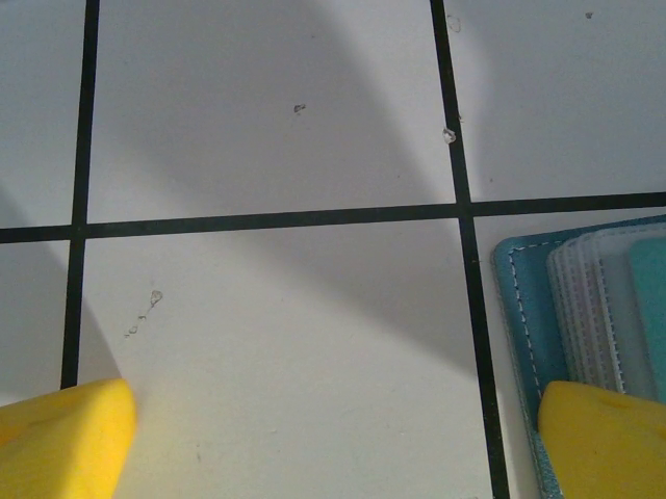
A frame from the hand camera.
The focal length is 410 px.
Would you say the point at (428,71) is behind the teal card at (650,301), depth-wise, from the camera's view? Yes
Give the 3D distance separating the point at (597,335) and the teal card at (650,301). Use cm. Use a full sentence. In the real scene, the point at (597,335) and the teal card at (650,301) are separated by 1.3 centimetres, point to point.
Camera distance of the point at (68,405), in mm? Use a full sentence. The point at (68,405) is at a depth of 77 millimetres.
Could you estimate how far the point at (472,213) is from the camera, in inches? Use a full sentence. Relative to the camera, the point at (472,213) sits at a depth of 4.2 inches.
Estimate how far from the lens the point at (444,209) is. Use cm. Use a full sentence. Measured from the camera, the point at (444,209) is 10.7 centimetres away.
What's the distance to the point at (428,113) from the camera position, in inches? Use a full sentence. The z-distance from the camera to the point at (428,113) is 4.4 inches.
